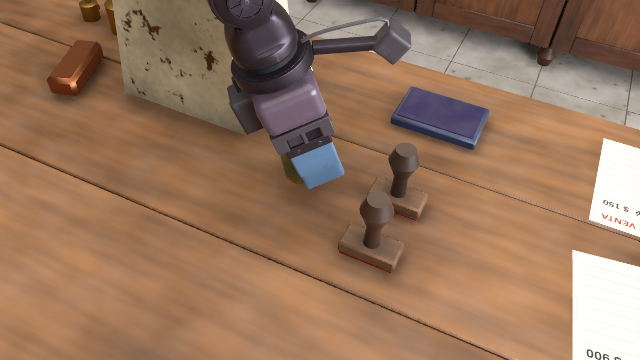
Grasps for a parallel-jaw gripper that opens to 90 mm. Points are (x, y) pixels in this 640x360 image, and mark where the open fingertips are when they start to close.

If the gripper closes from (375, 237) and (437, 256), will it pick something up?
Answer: No

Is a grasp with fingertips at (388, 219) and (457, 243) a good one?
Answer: No

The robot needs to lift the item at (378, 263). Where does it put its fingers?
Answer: [[347, 214], [403, 231]]

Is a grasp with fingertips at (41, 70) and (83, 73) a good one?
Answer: No

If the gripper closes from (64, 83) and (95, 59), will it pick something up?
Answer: No

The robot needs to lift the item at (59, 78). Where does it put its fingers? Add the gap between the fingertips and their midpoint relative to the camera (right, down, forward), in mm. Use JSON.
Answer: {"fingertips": [[44, 86], [95, 82]], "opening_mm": 59, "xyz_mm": [-300, -114, 680]}

